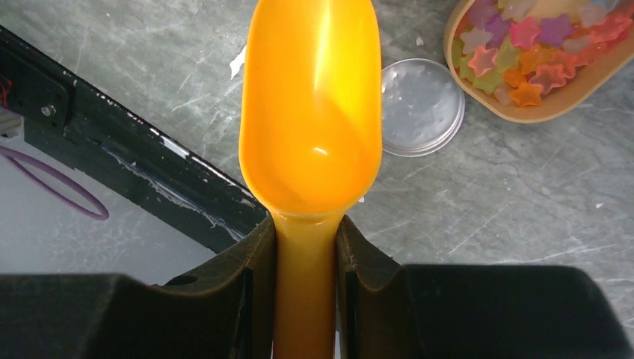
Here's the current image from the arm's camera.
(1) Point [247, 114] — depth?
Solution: ~13.4cm.
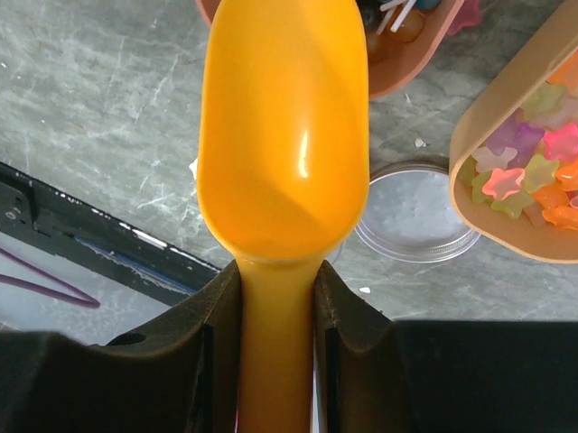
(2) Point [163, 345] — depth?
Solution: ~6.6cm.
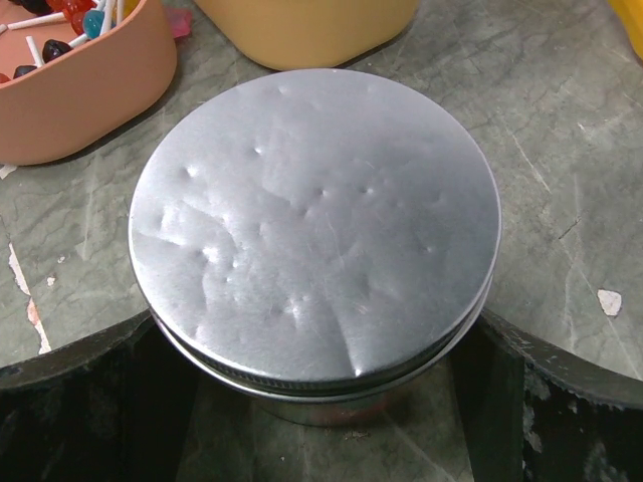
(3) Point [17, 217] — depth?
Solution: ~17.6cm.
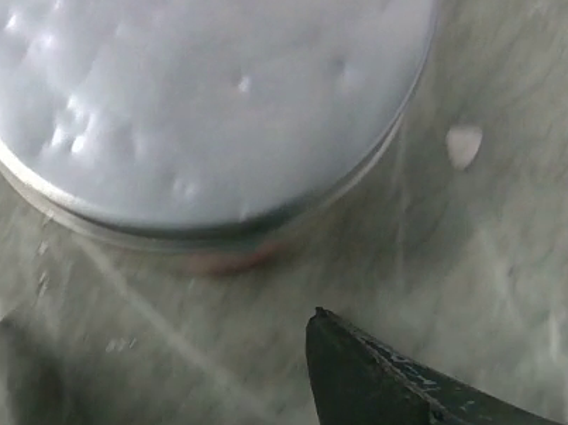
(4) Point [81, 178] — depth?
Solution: ~9.1cm.
